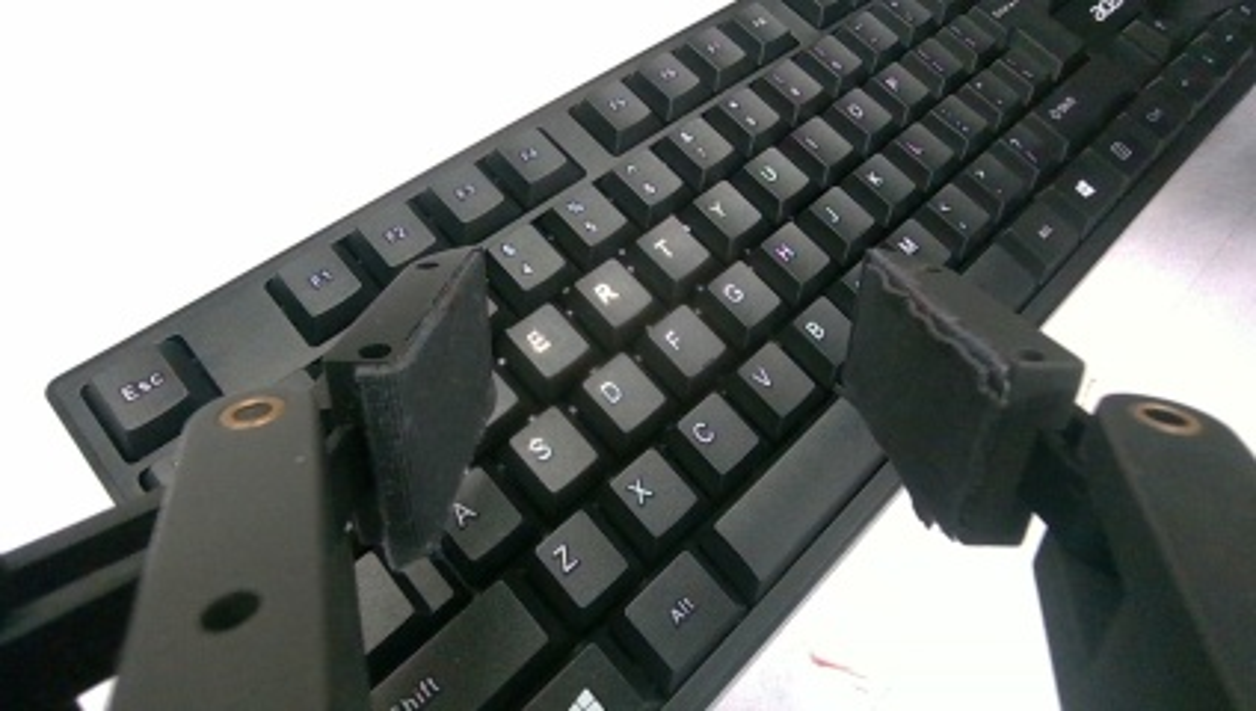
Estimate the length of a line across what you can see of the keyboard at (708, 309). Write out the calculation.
True span ≈ 13.1 cm
Endpoints: (583, 86), (842, 549)
Span in the image = √((842 − 583)² + (549 − 86)²) = 531 px
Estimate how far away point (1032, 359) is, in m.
0.074
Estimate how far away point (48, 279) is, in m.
0.145
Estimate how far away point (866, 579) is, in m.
0.142
